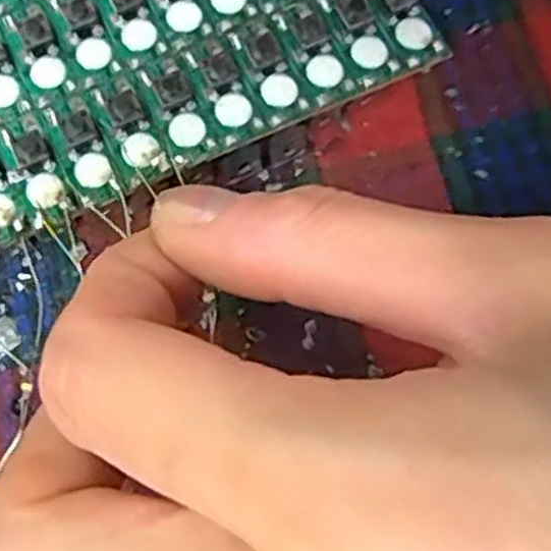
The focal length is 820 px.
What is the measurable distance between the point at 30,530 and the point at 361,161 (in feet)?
0.329

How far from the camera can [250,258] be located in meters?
0.114

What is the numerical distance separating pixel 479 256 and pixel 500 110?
0.260ft

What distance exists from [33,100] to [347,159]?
64 mm

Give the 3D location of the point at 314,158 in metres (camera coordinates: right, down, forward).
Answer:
(0.007, -0.024, 0.167)

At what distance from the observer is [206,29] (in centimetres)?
15.6

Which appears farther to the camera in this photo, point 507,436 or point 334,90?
point 334,90

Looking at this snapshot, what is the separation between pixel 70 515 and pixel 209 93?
84 mm

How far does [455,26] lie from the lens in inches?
6.99

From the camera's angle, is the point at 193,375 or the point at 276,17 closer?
the point at 193,375

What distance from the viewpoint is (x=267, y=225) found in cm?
11.4

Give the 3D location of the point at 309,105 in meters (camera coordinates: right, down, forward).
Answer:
(0.006, -0.032, 0.154)

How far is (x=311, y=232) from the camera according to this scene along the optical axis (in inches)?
4.38

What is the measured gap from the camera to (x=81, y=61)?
151mm

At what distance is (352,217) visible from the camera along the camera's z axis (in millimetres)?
112

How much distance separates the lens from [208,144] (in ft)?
0.491

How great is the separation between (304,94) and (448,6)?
0.150 ft

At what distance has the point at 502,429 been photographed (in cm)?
8.2

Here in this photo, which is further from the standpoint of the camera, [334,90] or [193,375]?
[334,90]

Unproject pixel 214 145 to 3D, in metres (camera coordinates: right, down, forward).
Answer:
(-0.011, -0.024, 0.150)

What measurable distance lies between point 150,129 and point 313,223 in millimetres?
51
